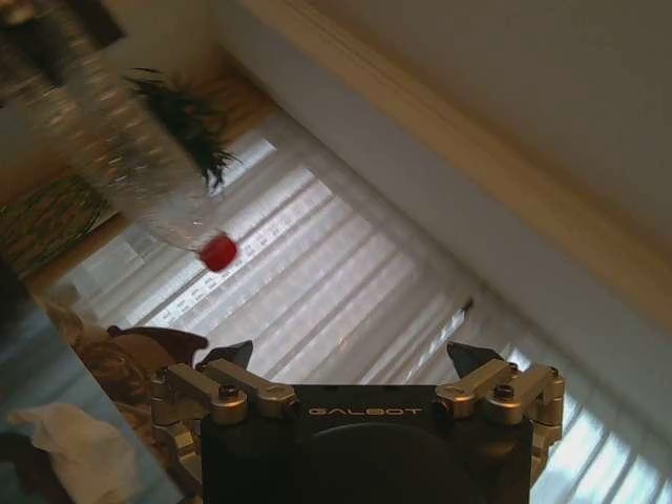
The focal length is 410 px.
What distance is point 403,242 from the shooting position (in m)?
2.216

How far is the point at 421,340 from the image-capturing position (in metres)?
1.979

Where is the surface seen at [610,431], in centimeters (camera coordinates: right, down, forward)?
(126.2, 79.7, 185.0)

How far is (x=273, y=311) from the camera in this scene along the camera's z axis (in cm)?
204.0

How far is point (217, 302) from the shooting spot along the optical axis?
2.066 metres

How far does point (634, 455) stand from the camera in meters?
1.827

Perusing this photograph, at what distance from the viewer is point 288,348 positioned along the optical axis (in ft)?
6.445

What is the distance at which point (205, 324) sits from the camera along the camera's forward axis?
203.1 cm

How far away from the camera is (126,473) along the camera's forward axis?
422 millimetres

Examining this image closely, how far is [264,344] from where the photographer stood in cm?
199.1
